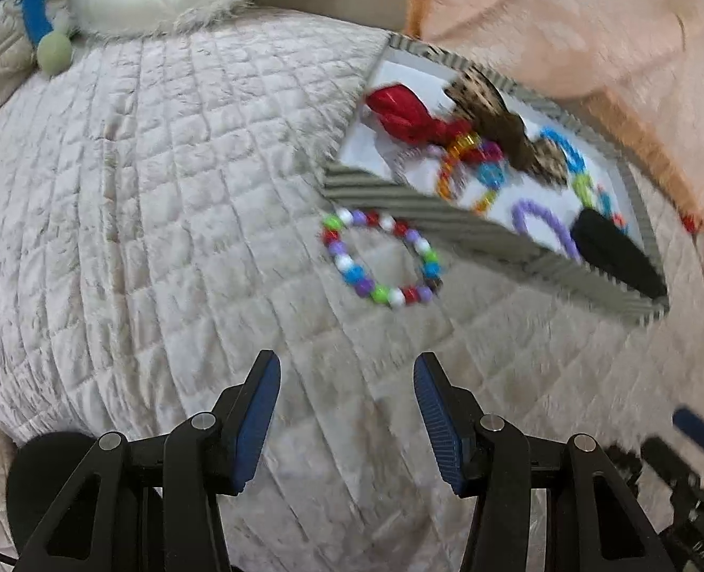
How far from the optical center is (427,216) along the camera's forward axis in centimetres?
19.3

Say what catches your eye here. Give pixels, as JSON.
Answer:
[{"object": "multicoloured bead bracelet", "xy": [349, 264]}]

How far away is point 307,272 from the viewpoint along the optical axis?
0.597 feet

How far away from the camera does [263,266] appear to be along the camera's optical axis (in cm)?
17.9

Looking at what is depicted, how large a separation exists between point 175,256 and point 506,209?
9.32 inches

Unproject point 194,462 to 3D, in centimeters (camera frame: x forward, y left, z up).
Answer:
(6.0, 3.5, -4.0)

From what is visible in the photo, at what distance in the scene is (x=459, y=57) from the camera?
0.27 meters

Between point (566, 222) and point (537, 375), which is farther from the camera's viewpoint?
point (566, 222)

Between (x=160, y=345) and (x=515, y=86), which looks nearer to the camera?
(x=160, y=345)

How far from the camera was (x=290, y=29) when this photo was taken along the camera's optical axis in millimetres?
313

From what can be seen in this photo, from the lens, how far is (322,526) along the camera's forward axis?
13.3cm

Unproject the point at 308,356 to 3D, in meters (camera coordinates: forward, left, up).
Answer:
(0.162, 0.022, -0.036)

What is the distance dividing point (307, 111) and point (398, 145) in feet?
0.27

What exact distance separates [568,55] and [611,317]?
346 mm

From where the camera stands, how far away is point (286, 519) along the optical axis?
13.2 cm

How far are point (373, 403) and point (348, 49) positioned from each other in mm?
360

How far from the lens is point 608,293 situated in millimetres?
201

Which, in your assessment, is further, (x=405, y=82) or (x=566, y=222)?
(x=405, y=82)
